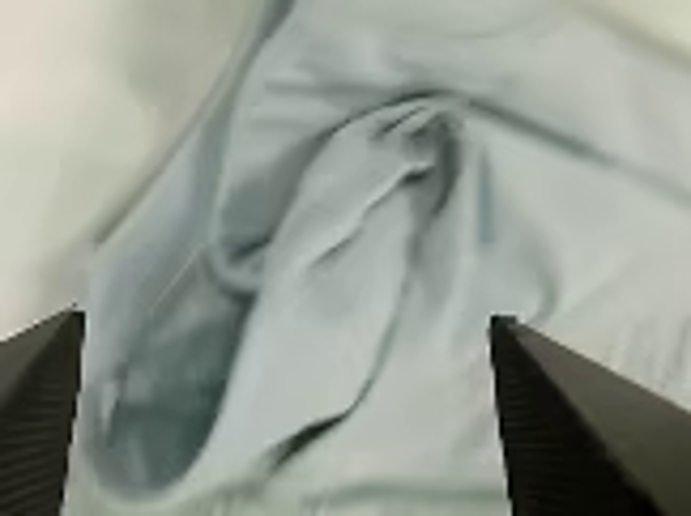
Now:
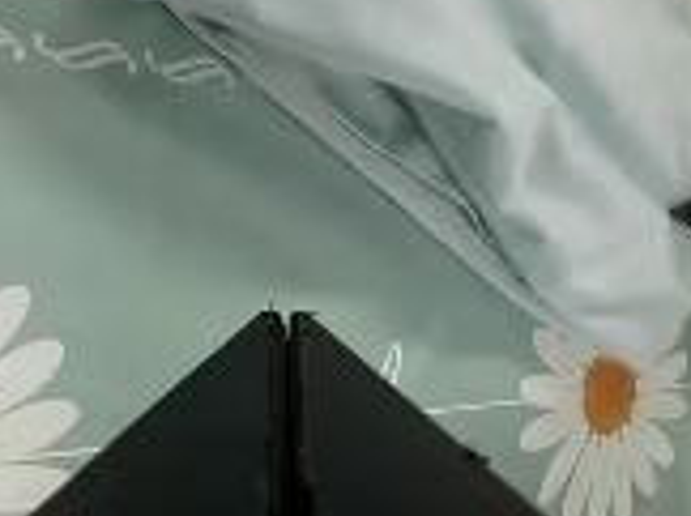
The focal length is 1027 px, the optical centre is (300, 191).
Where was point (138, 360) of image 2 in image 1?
out of view
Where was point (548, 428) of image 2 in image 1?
out of view
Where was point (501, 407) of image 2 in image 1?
out of view
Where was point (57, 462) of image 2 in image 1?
out of view
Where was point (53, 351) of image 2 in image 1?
out of view
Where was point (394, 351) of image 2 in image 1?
out of view
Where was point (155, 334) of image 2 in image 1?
out of view
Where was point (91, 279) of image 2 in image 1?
out of view
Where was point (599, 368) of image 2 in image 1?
out of view
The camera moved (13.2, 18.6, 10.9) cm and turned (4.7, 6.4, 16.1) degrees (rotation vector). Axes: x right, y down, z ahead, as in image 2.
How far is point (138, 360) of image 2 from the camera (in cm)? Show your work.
Same point in image 1: out of view, so can't triangulate
Depth ≈ 30.8 cm
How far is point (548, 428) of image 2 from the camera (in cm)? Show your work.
Same point in image 1: out of view, so can't triangulate
Depth ≈ 42.7 cm
